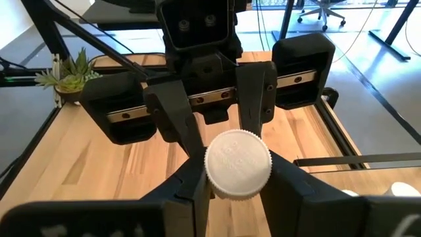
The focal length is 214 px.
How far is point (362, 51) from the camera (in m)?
2.621
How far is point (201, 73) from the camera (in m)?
0.161
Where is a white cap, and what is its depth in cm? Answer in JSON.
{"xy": [237, 163], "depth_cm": 8.3}
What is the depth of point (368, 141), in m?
1.614
